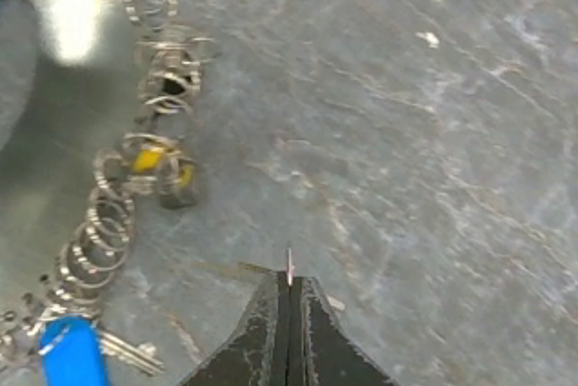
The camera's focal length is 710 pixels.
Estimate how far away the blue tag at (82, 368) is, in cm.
27.2
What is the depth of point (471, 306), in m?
0.34
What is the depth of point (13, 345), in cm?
28.0
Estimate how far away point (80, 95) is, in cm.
30.4
